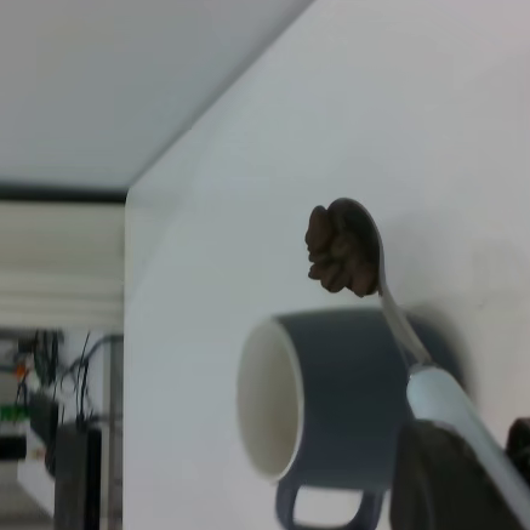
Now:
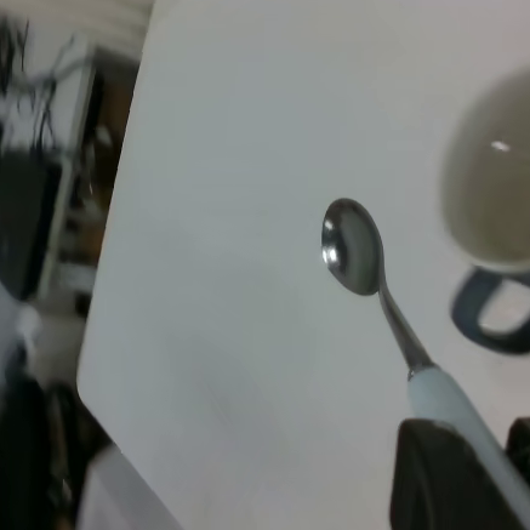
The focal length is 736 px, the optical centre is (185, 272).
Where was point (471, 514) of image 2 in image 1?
on the gripper
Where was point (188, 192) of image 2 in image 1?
[169, 441]
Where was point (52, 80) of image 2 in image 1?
[84, 359]
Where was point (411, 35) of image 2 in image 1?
[267, 289]
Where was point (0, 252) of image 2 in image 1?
[64, 523]
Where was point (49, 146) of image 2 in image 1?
[88, 415]
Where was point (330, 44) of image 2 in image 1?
[227, 302]
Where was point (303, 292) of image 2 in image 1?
[252, 516]
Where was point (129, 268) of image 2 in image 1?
[144, 521]
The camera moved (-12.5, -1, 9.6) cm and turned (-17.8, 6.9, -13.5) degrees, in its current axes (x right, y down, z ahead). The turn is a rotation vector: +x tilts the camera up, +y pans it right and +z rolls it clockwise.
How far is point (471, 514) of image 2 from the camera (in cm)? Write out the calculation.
In image 1: it moves with the camera, so can't triangulate
Depth by eye ≈ 9.3 cm
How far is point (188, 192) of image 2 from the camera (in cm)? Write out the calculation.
In image 1: (169, 441)
Lens distortion: small
Corrected for the turn = (169, 441) rotated by (17.8, -6.9, 13.5) degrees = (69, 193)
Shift in x = 69 − 188 = -119 px
Pixels from centre = 69 − 185 = -116 px
Depth = (focal length × move right − pixels from centre × move ahead) ÷ shift = (736 × (-12.5) − (-116) × 9.6) ÷ (-119) = (-9200 − (-1113.6)) ÷ (-119) = -8086.4 ÷ (-119) = 68.0 cm
